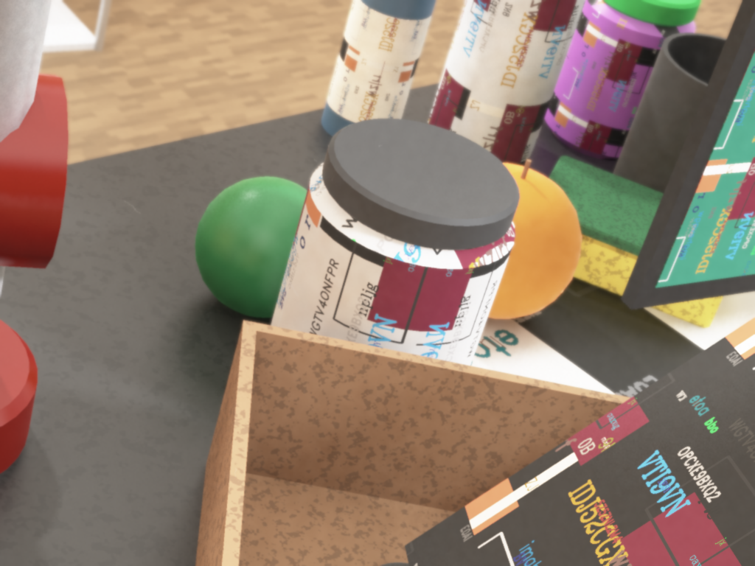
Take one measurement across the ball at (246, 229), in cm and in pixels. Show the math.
True span ≈ 6.2 cm
Edge pixels: (226, 305), (261, 177)
Span in pixels = √((261 − 226)² + (305 − 177)²) = 133 px
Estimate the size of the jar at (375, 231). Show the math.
True span ≈ 8.7 cm
Edge pixels: (301, 211), (505, 266)
Span in pixels = √((505 − 301)² + (266 − 211)²) = 211 px
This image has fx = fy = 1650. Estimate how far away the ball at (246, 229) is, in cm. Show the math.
Distance = focal length × true span ÷ span in pixels = 1650 × 6.2 ÷ 133 = 76.9 cm
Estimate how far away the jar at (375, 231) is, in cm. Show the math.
Distance = focal length × true span ÷ span in pixels = 1650 × 8.7 ÷ 211 = 68.0 cm
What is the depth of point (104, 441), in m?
0.689
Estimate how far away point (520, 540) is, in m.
0.546
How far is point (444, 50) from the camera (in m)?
2.598
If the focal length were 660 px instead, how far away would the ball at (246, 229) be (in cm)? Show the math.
Distance = focal length × true span ÷ span in pixels = 660 × 6.2 ÷ 133 = 30.8 cm
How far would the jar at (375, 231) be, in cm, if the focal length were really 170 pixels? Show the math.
Distance = focal length × true span ÷ span in pixels = 170 × 8.7 ÷ 211 = 7.0 cm
